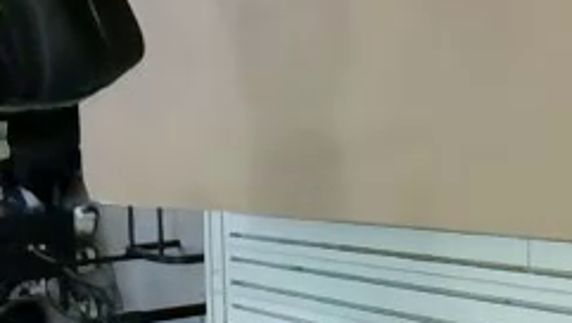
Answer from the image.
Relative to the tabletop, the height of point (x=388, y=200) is 0 in.
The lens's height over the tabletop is 18 in.
